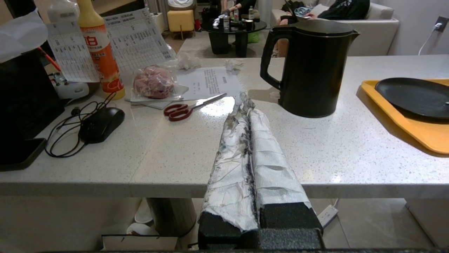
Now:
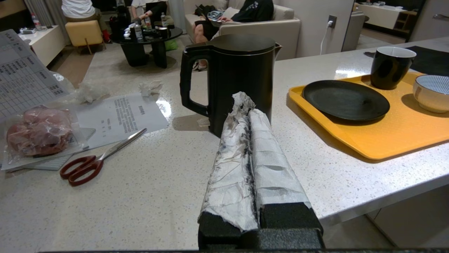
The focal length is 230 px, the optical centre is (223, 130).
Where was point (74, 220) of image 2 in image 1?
[170, 140]
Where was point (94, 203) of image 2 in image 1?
[184, 134]
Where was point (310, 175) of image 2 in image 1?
[363, 152]
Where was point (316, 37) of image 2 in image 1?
[416, 41]
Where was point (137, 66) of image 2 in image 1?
[219, 54]
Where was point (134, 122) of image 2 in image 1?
[218, 87]
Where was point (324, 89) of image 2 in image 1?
[403, 86]
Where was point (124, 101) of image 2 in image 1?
[211, 71]
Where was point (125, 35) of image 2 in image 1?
[214, 24]
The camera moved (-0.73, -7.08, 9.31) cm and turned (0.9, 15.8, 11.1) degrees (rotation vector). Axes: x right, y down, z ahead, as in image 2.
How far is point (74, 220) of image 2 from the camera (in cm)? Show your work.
Match in image 1: (170, 140)
Lens distortion: small
Corrected for the turn = (170, 140) rotated by (-0.9, -15.8, -11.1) degrees = (101, 163)
Shift in y = 163 - 220 = -57 px
Pixels from centre = 163 - 130 = 33 px
Depth = (focal length * move down - pixels from centre * move ahead) / shift = (230 * (-7.08) - 33 * 9.31) / (-57) = (-1628.4 - 307.23) / (-57) = -1935.63 / (-57) = 34.0 cm
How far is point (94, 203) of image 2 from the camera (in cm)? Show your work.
Match in image 1: (184, 134)
Lens distortion: small
Corrected for the turn = (184, 134) rotated by (-0.9, -15.8, -11.1) degrees = (116, 153)
Shift in y = 153 - 203 = -50 px
Pixels from centre = 153 - 130 = 23 px
Depth = (focal length * move down - pixels from centre * move ahead) / shift = (230 * (-7.08) - 23 * 9.31) / (-50) = (-1628.4 - 214.13) / (-50) = -1842.53 / (-50) = 36.9 cm
